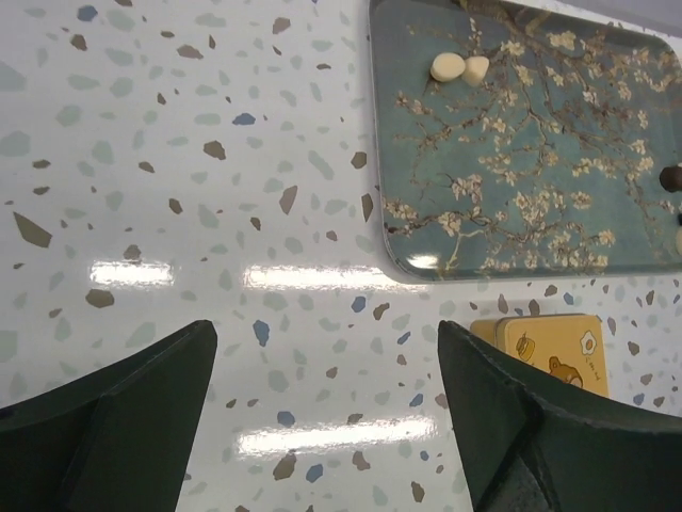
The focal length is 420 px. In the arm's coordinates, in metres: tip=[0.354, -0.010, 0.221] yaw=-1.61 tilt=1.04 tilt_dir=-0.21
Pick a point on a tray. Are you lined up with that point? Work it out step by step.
Tray: at (519, 175)
Where the gripper would land if lowered vertically: (260, 330)
Error right in the picture ≈ 0.266 m
Error up in the picture ≈ 0.165 m
Picture right, in the arm's axes = (cos(yaw), sin(yaw)) = (cos(-1.61), sin(-1.61)) = (-0.039, -0.999)
Picture up, in the arm's axes = (-sin(yaw), cos(yaw)) = (0.999, -0.039)
Move = error right * picture right + error up * picture up = 0.266 * (-0.039, -0.999) + 0.165 * (0.999, -0.039) = (0.154, -0.272) m
Target = tip + move = (0.354, -0.010) + (0.154, -0.272) = (0.508, -0.282) m
Length of the move = sqrt(0.154^2 + (-0.272)^2) = 0.313 m
Lined up (within 0.02 m)? 0.313 >= 0.02, so no
